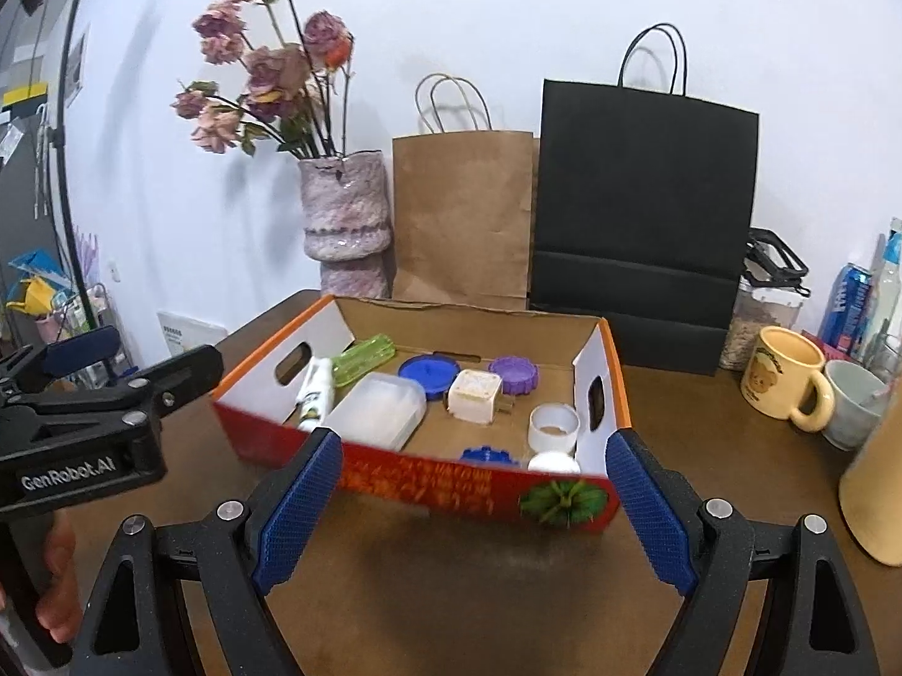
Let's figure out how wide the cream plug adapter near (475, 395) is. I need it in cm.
~4.2 cm

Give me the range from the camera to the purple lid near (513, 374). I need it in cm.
~38.0 cm

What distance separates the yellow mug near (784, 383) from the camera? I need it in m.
~0.309 m

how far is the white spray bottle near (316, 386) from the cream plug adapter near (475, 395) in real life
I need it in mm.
~149 mm

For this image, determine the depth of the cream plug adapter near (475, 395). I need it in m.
~0.334 m

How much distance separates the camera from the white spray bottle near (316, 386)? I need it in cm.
~33.1 cm

